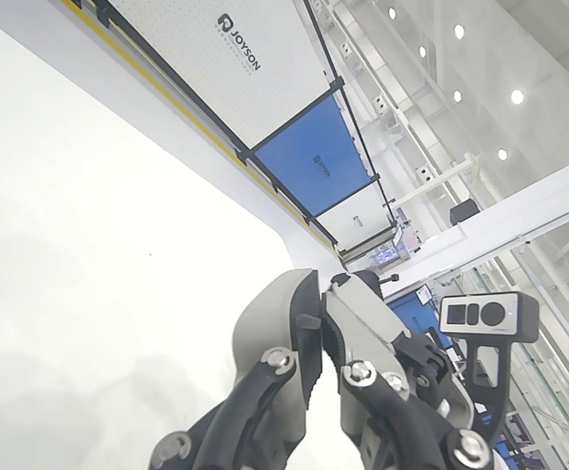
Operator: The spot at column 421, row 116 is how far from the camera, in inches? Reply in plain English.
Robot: In this image, the depth of the spot at column 421, row 116 is roughly 183.3 in.
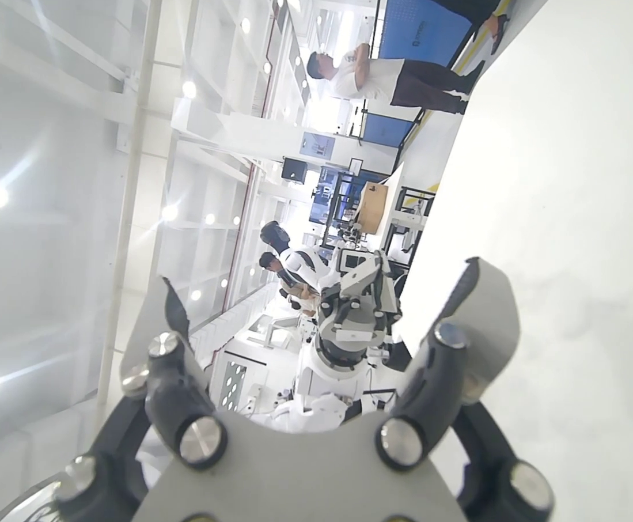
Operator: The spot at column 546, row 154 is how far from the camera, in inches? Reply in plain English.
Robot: In this image, the depth of the spot at column 546, row 154 is roughly 9.9 in.
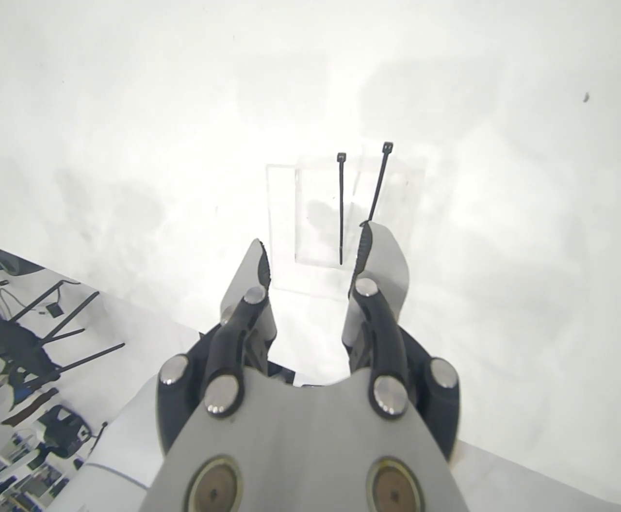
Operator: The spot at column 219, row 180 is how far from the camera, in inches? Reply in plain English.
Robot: In this image, the depth of the spot at column 219, row 180 is roughly 8.0 in.
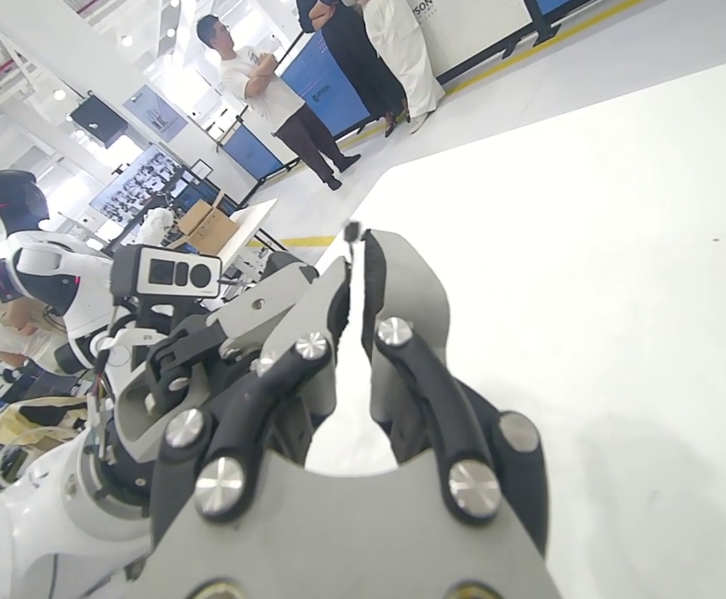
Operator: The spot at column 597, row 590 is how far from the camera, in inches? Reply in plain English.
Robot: In this image, the depth of the spot at column 597, row 590 is roughly 7.5 in.
